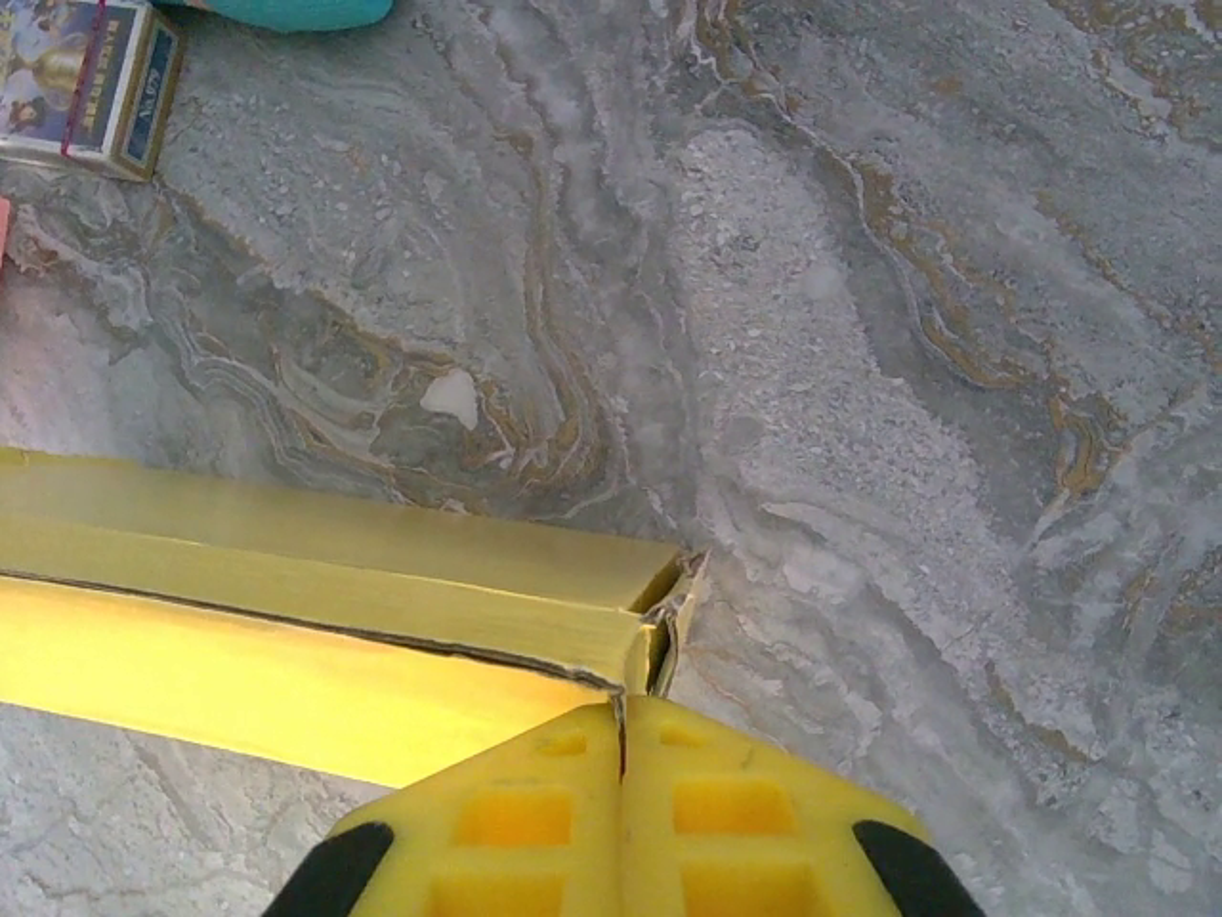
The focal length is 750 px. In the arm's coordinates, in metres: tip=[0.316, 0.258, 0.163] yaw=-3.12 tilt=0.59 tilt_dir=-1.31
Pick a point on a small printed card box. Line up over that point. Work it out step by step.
Small printed card box: at (86, 85)
Going straight down, the gripper lands at: (692, 629)
Offset right in the image ~ -0.208 m
Offset up in the image ~ 0.194 m
Image right, in the arm's axes = (cos(yaw), sin(yaw)) = (cos(-3.12), sin(-3.12)) = (-1.000, -0.022)
Image up, in the arm's axes = (-sin(yaw), cos(yaw)) = (0.022, -1.000)
Move = offset right * image right + offset up * image up = -0.208 * (-1.000, -0.022) + 0.194 * (0.022, -1.000) = (0.212, -0.189) m
New position = tip + move = (0.316, 0.258) + (0.212, -0.189) = (0.528, 0.069) m
Length of the move = sqrt(0.212**2 + (-0.189)**2) = 0.284 m
Lined up before the move (within 0.02 m)? 0.284 >= 0.02, so no
